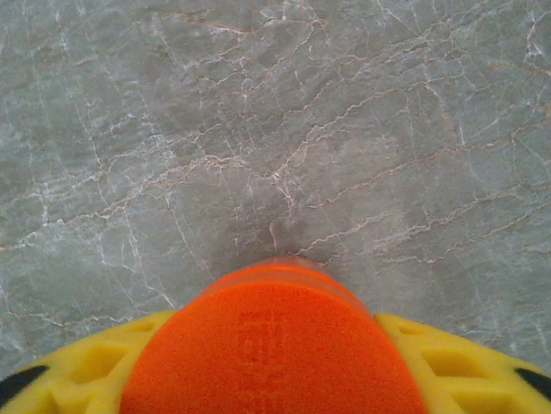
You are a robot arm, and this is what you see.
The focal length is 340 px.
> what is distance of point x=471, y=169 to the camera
16.5 centimeters
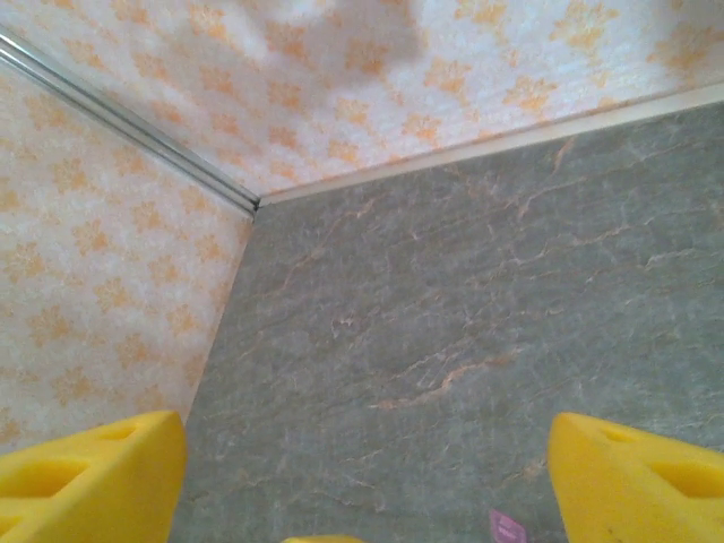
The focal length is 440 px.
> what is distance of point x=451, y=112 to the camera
54.9 centimeters
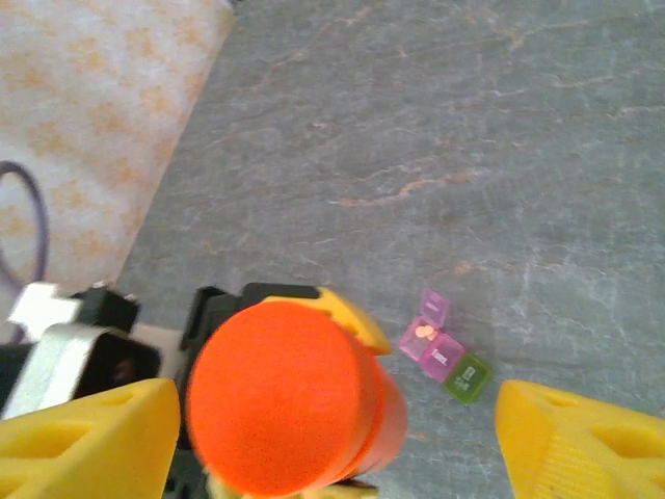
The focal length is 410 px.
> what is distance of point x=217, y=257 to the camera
58.8 centimeters
